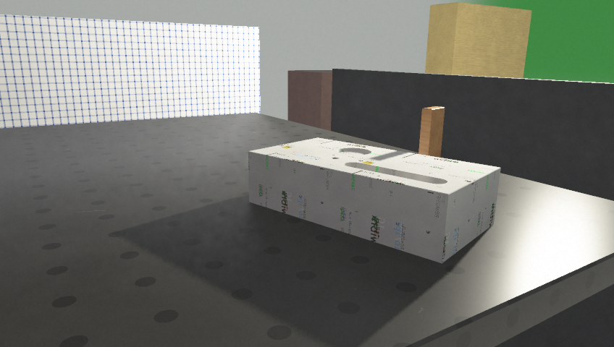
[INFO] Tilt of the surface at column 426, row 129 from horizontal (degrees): 89
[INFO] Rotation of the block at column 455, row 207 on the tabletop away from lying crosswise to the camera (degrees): 41
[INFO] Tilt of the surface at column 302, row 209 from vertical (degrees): 0
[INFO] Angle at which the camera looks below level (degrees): 15
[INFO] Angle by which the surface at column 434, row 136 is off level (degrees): 90
